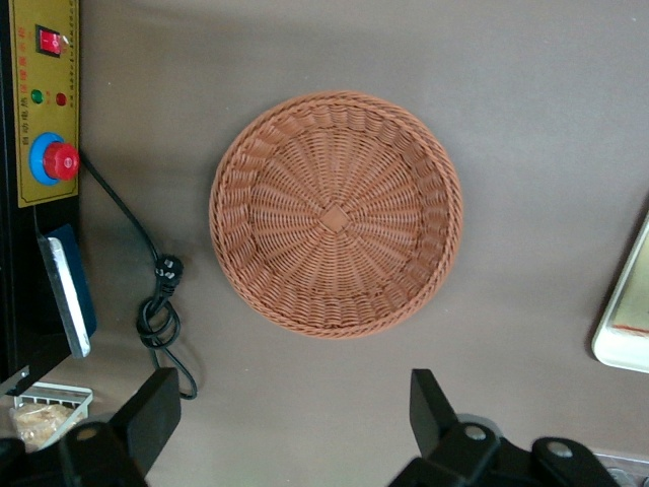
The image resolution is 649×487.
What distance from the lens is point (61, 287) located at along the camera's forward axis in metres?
0.440

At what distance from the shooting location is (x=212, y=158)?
49.3cm

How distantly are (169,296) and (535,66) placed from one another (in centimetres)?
54.6

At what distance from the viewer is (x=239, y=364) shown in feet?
1.889

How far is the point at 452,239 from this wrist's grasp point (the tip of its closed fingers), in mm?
334

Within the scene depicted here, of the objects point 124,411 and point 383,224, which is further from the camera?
point 383,224

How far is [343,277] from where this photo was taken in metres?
0.516

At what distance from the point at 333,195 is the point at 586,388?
1.511 feet

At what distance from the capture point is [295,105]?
0.420 m

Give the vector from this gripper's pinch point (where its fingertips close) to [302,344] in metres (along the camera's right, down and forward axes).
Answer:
(-0.023, 0.084, 0.399)

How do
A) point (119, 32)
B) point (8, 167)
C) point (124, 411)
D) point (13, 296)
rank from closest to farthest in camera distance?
1. point (124, 411)
2. point (8, 167)
3. point (13, 296)
4. point (119, 32)

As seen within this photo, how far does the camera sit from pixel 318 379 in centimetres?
57.8

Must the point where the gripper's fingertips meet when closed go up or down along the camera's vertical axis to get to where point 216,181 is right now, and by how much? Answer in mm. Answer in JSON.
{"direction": "up", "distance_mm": 129}

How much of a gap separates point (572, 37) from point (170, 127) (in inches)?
18.88

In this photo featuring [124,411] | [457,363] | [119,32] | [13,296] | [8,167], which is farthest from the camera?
[457,363]

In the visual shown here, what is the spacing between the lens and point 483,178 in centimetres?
48.7

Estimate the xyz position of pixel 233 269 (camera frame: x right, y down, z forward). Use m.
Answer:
(-0.113, 0.025, 0.477)

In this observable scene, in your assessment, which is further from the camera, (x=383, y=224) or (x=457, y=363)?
(x=457, y=363)

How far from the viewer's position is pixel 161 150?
1.619 feet

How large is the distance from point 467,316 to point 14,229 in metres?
0.544

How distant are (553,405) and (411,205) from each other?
375mm

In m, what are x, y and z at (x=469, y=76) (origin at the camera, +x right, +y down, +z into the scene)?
(0.165, -0.200, 0.455)

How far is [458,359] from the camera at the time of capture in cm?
55.9

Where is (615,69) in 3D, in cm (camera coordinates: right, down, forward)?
(32.9, -20.5, 44.7)

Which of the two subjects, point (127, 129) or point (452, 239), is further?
point (127, 129)

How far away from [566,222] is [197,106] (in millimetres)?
484

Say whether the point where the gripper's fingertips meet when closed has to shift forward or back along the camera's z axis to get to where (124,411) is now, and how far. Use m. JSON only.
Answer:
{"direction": "back", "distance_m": 0.048}
